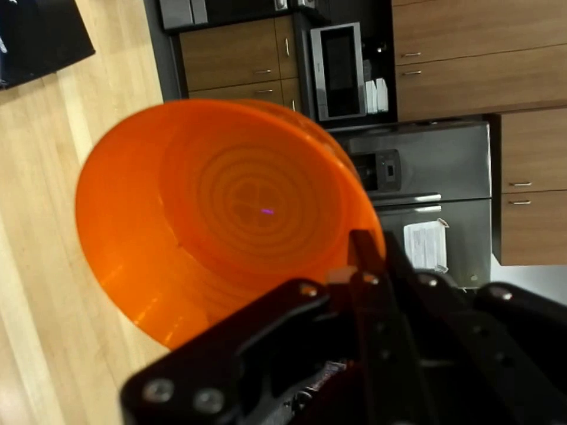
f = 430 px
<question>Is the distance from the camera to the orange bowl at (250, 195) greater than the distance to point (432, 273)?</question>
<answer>yes</answer>
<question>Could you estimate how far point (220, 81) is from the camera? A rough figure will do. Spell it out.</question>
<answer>two hundred eighty-four centimetres</answer>
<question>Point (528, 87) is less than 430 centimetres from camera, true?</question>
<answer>yes</answer>
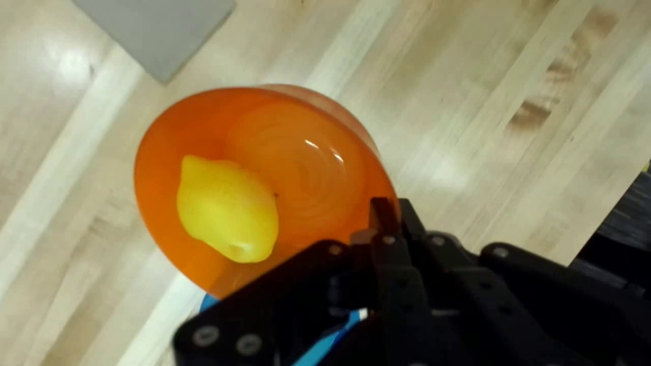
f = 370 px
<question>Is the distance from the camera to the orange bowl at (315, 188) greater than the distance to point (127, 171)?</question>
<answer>no</answer>
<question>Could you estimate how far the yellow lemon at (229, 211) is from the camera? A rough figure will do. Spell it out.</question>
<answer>nineteen centimetres</answer>
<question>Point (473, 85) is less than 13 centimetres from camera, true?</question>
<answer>no</answer>
